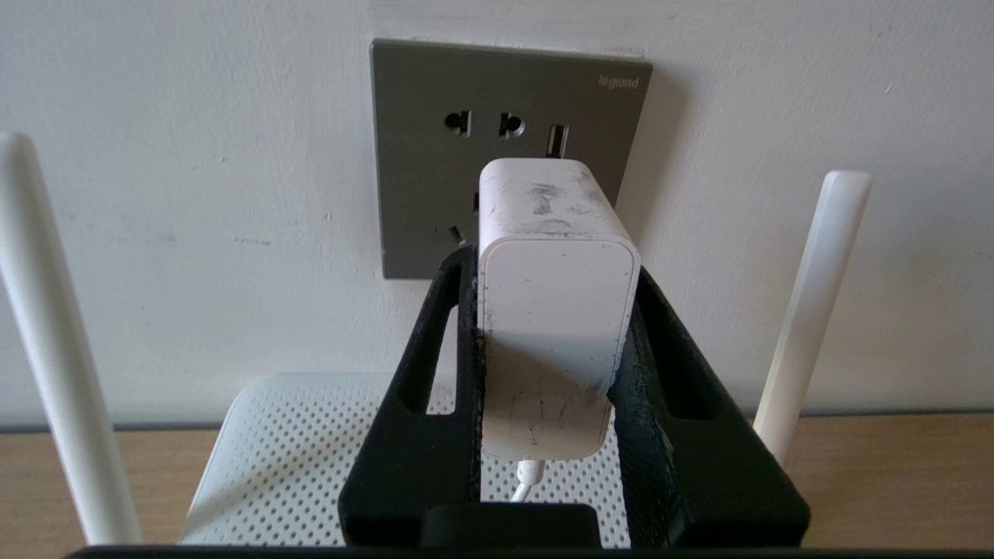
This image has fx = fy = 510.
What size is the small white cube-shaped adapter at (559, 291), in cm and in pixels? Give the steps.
Physical size ≈ 6.6 cm
Edges: (559, 159), (559, 459)
Size in pixels = 459 − 159 = 300 px
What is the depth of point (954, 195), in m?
0.23
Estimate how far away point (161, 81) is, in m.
0.16
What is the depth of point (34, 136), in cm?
16.5
